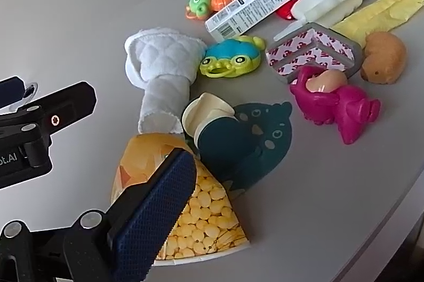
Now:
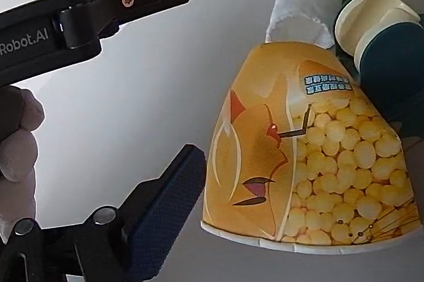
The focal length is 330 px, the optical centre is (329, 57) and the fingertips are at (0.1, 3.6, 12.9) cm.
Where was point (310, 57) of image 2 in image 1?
[167, 142]
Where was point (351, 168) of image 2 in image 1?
[198, 208]
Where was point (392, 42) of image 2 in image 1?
[214, 131]
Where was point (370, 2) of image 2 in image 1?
[201, 105]
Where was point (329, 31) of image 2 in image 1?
[180, 121]
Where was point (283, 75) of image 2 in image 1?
[152, 155]
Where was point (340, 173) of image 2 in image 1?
[192, 211]
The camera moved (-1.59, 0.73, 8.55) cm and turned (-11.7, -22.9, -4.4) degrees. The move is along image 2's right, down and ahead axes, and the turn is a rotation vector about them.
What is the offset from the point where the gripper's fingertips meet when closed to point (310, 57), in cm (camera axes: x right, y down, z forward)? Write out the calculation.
Match in image 1: (167, 142)
Lens distortion: too large to triangulate
Estimated depth ≈ 13.2 cm
Right of the camera = (x − centre x) × depth / focal length = (310 − 329) × 13.2 / 330 = -0.8 cm
Down from the camera = (y − centre y) × depth / focal length = (57 − 57) × 13.2 / 330 = 0.0 cm
Offset = (right, down, depth) − fingertips = (-0.8, 0.0, 13.2) − (0.1, 3.6, 12.9) = (-0.9, -3.6, 0.3) cm
Between the fingers? no
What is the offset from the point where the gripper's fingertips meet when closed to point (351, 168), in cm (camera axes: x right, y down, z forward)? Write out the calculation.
Match in image 1: (198, 208)
Lens distortion: too large to triangulate
Estimated depth ≈ 11.2 cm
Right of the camera ≈ 0.8 cm
Down from the camera ≈ 4.0 cm
Offset = (right, down, depth) − fingertips = (0.8, 4.0, 11.2) − (0.1, 3.6, 12.9) = (0.7, 0.4, -1.7) cm
Between the fingers? yes
